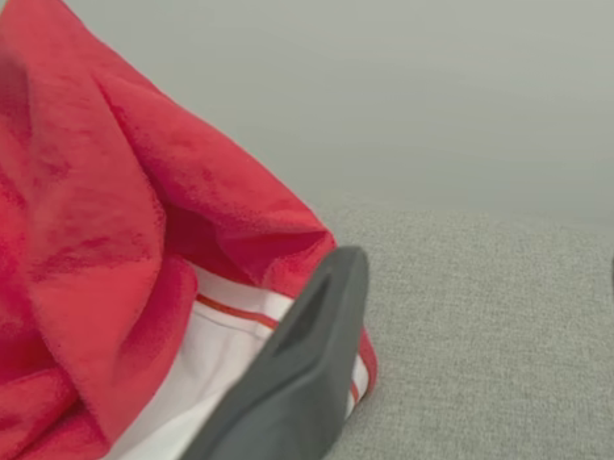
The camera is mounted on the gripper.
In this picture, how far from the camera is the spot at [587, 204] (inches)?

26.8 in.

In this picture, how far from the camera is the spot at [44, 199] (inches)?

9.6 in.

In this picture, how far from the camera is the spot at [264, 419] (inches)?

3.0 in.

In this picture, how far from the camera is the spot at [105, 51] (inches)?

10.2 in.

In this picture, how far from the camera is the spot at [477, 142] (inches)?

27.4 in.

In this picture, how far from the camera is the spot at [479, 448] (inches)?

9.4 in.

